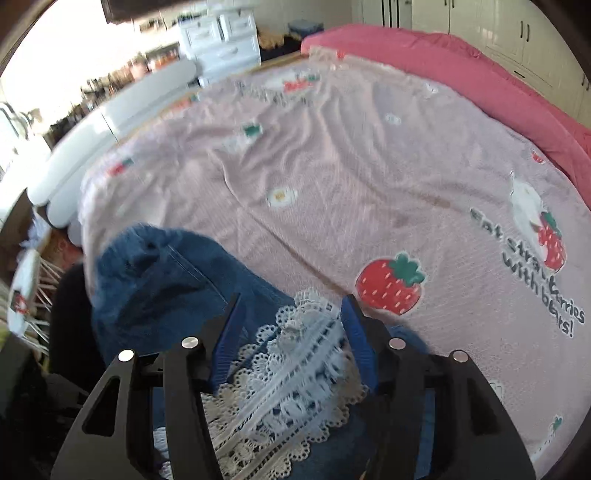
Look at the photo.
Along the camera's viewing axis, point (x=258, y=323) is 16 cm out.
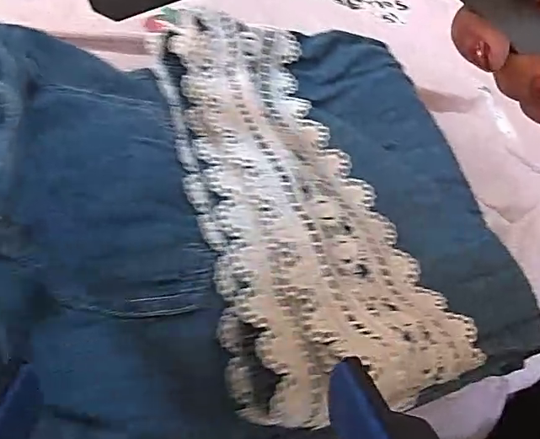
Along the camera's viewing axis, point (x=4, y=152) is 12 cm out.
